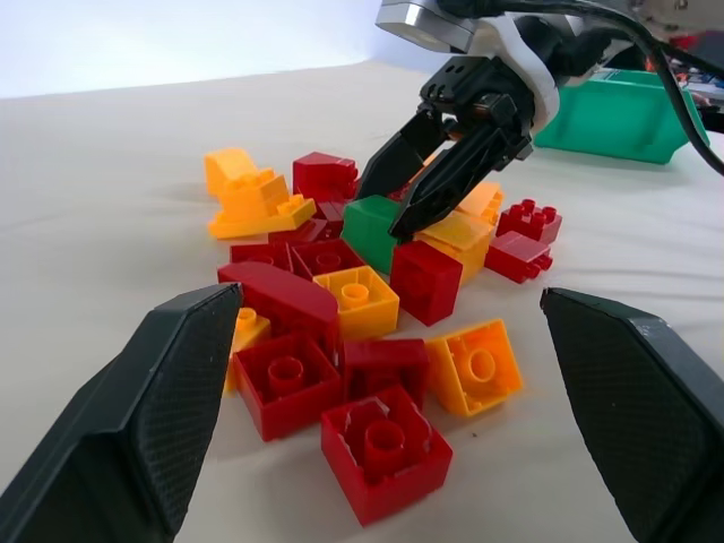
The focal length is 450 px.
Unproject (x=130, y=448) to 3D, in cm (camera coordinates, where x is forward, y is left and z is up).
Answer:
(5.7, 3.0, -2.3)

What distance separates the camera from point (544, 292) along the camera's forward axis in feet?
0.338

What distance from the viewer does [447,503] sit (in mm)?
149

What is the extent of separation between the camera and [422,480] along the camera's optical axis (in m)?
0.141

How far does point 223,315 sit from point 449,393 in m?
0.113

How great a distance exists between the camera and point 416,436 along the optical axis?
0.140 meters

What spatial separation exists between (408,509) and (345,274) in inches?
4.07

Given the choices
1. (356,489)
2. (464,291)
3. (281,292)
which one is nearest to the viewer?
(356,489)

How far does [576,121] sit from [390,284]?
365 mm

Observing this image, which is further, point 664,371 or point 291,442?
point 291,442

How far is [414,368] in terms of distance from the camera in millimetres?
163

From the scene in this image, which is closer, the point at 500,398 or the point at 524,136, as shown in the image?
the point at 500,398

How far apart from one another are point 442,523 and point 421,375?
1.92 inches

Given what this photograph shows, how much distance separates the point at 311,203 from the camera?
0.928 ft

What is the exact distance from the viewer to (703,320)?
0.255 metres

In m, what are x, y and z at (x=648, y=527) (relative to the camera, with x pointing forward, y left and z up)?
(0.067, -0.044, -0.039)

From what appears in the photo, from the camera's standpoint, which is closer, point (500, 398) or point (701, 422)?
point (701, 422)

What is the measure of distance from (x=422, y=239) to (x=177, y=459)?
0.189 meters

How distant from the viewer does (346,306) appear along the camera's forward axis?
199 mm

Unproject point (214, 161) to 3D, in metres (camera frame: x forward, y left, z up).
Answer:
(0.291, 0.097, 0.073)

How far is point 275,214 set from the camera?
27.2cm

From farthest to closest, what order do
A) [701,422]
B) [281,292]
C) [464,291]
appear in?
[464,291]
[281,292]
[701,422]

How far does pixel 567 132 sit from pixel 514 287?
0.309 meters
